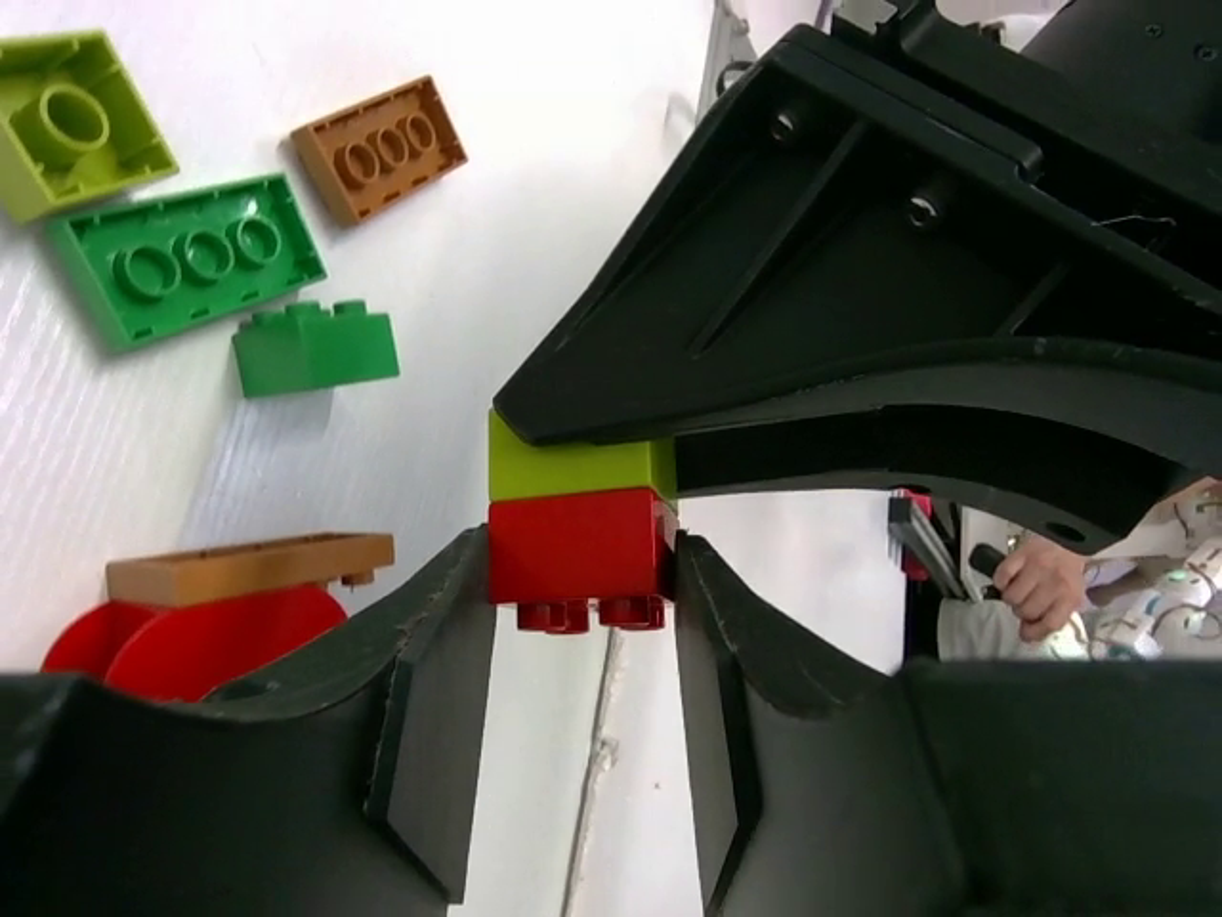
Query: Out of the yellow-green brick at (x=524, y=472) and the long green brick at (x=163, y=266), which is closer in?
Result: the yellow-green brick
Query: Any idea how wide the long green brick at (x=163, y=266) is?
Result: roughly 3.2 centimeters
